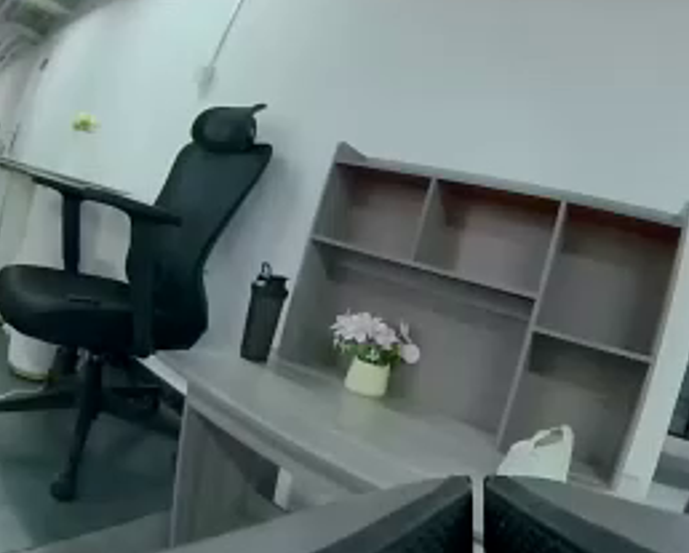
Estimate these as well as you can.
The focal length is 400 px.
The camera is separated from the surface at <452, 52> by 107.2 centimetres.
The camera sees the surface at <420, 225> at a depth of 91.9 centimetres.
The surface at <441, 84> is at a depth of 107.5 centimetres.
